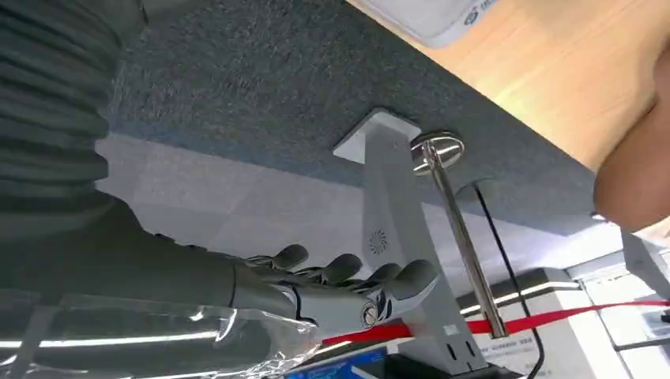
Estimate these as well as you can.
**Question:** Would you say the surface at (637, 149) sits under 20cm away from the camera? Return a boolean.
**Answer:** False

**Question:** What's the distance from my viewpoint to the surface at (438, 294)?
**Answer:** 115.1cm

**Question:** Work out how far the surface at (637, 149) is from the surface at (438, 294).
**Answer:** 83.5cm

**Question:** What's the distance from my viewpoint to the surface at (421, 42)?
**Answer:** 22.2cm

